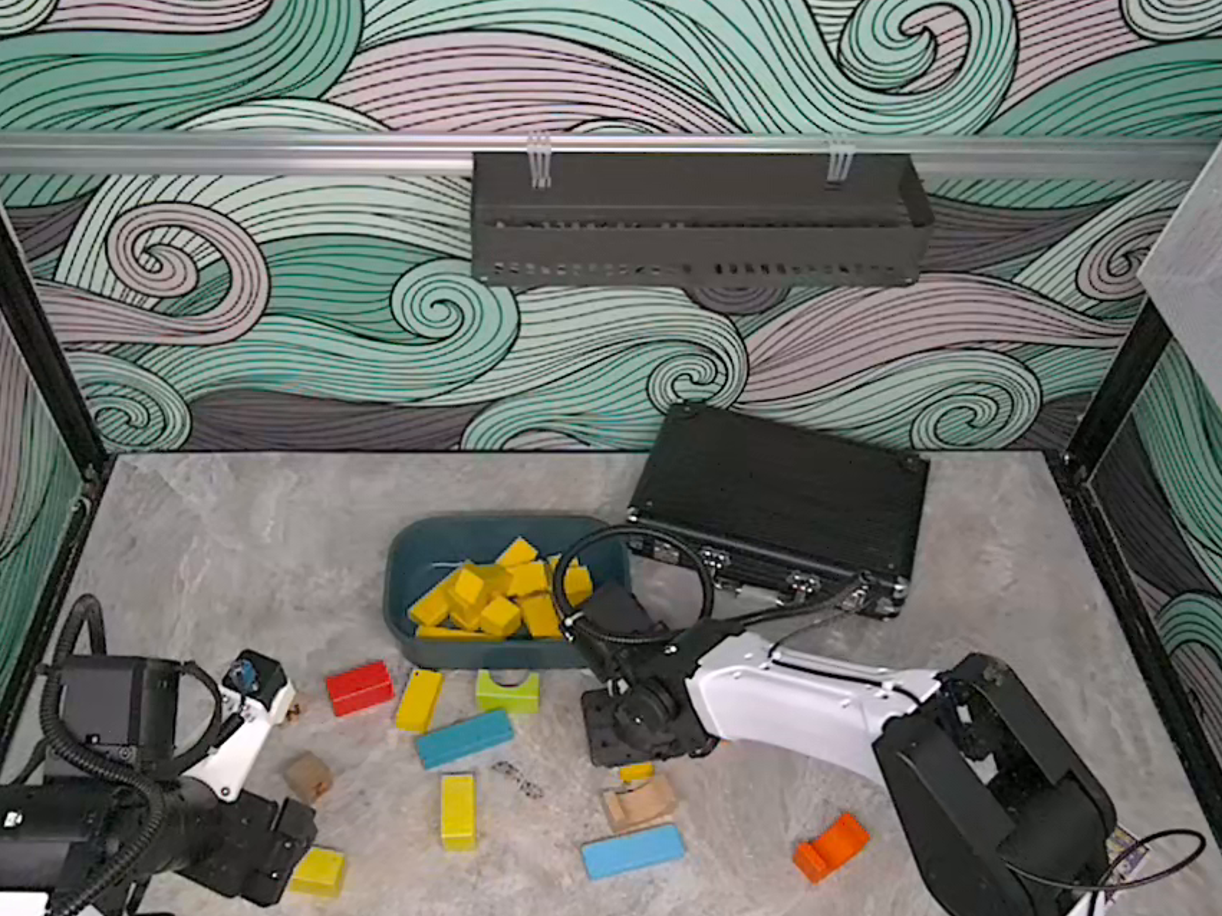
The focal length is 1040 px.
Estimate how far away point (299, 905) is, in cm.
89.5
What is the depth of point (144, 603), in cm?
110.0
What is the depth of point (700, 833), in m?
0.937
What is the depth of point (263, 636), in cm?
107.6
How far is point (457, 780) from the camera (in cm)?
94.3
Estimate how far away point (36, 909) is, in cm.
47.6
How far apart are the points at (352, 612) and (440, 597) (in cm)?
9.6
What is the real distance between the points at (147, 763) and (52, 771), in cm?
5.2
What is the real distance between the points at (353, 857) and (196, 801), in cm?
30.6
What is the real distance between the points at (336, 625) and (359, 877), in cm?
27.6
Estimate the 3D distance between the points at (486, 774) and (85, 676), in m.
0.469
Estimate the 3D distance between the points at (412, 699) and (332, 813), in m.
0.132
